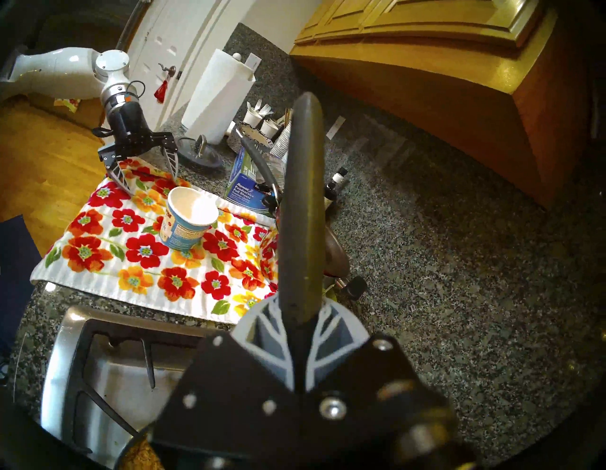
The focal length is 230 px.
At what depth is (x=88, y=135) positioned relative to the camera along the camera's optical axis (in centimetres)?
169.8

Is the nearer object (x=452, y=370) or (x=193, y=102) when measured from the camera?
(x=452, y=370)

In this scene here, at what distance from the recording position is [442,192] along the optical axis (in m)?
0.505

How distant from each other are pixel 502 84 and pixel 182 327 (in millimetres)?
480

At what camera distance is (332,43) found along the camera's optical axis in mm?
654

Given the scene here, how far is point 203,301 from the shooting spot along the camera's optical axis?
0.357 metres

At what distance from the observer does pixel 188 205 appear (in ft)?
1.320

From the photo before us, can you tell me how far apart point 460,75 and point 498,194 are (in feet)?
0.927

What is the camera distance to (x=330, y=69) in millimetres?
797

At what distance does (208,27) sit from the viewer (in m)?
1.097

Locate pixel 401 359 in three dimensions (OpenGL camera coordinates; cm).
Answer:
(3.2, -4.0, -6.8)

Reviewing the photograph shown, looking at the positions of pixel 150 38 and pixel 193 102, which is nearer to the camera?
pixel 193 102

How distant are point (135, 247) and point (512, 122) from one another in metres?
0.550

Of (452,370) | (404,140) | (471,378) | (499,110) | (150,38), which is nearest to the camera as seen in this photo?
(499,110)

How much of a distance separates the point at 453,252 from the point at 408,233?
0.405 feet

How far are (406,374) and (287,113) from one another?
1370 millimetres

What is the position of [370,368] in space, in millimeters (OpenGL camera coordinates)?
(21, -41, -65)

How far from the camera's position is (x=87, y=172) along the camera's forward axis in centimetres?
144.7

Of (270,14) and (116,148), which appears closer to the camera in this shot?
(116,148)

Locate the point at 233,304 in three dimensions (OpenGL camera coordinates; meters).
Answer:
(-0.113, -0.124, -0.388)

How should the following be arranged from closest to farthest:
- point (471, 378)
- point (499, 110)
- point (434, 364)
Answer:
point (499, 110) → point (471, 378) → point (434, 364)

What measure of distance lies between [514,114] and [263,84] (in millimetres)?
1338

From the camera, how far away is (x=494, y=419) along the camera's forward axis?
26.5 cm
